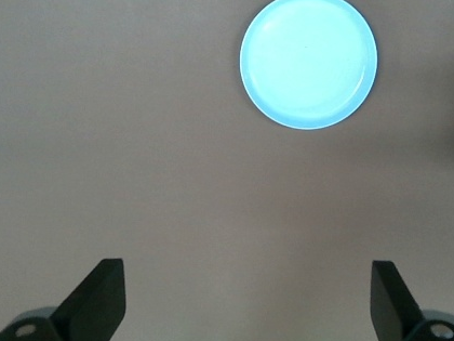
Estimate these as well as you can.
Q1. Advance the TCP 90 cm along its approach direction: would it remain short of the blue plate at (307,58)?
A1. no

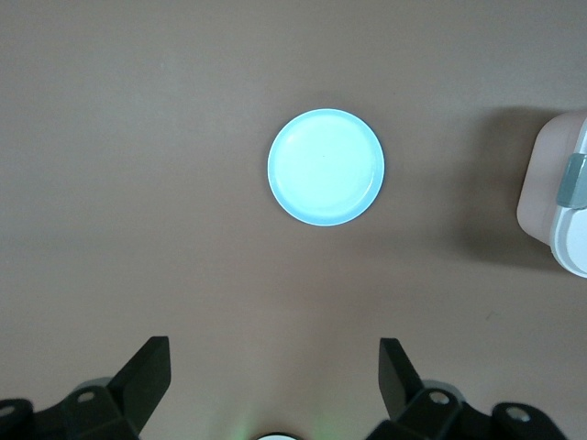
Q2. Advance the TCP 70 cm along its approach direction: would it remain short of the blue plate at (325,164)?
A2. no

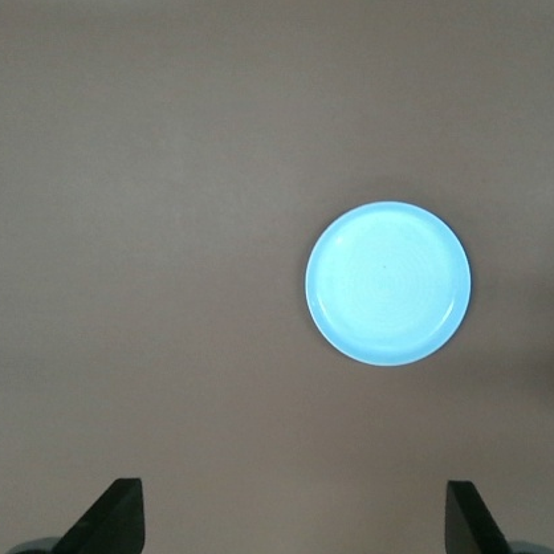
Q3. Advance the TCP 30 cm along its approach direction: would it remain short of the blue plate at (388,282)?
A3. yes

